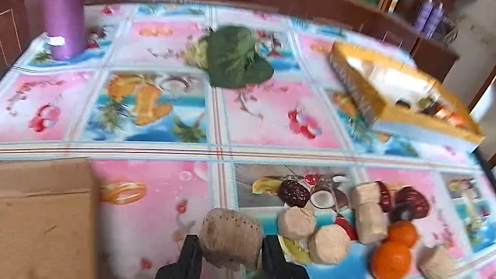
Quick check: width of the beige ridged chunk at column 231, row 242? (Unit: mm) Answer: That'd be about 29 millimetres.
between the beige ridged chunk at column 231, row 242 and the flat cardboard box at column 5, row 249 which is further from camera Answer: The flat cardboard box lies farther out.
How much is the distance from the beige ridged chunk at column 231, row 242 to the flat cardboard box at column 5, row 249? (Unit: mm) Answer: ~184 millimetres
